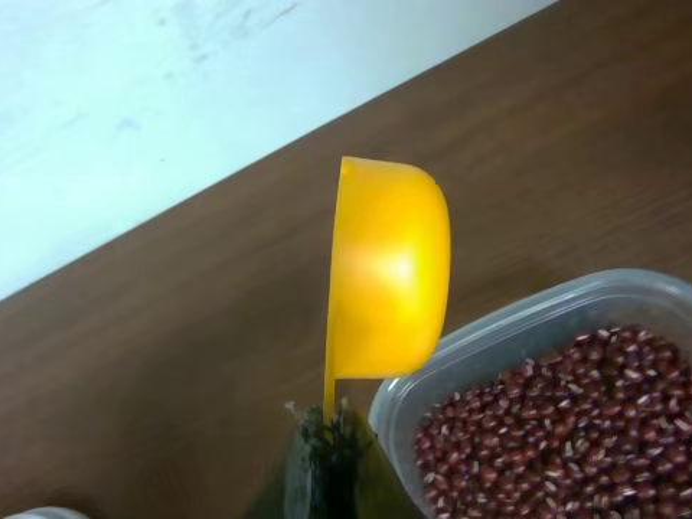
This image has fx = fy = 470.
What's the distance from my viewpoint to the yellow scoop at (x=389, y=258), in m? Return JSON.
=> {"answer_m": 0.108}
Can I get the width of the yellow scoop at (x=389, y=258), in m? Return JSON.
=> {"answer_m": 0.028}
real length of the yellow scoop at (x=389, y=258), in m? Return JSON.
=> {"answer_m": 0.053}
